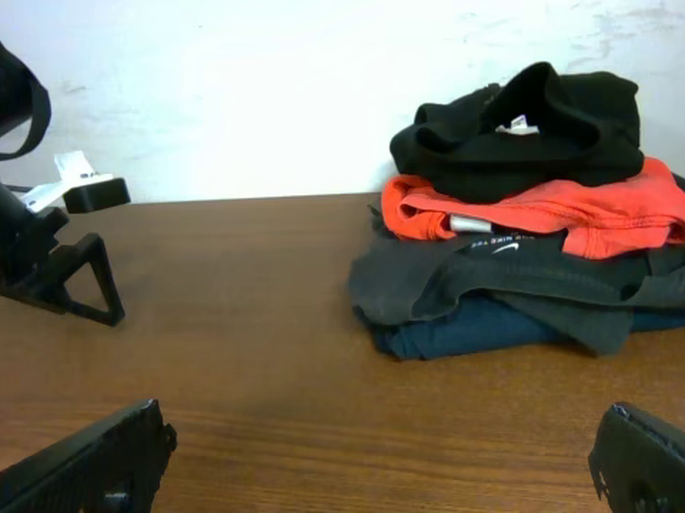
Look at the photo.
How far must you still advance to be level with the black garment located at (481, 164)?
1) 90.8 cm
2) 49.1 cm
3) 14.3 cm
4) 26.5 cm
4) 26.5 cm
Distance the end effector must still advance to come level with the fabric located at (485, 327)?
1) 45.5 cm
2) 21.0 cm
2) 21.0 cm
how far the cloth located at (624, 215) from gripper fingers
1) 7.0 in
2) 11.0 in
2) 11.0 in
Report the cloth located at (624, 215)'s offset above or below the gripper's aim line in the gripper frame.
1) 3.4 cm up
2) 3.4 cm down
2) 3.4 cm down
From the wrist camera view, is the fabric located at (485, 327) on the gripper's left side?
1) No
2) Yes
1) No
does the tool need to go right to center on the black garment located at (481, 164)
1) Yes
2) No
1) Yes
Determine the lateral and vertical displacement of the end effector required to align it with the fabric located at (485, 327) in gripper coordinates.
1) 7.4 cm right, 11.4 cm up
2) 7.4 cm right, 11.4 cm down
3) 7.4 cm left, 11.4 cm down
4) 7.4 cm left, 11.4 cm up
2) 7.4 cm right, 11.4 cm down
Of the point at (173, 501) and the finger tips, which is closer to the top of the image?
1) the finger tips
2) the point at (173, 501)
1) the finger tips
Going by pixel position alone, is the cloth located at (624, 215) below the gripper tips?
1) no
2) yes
1) no
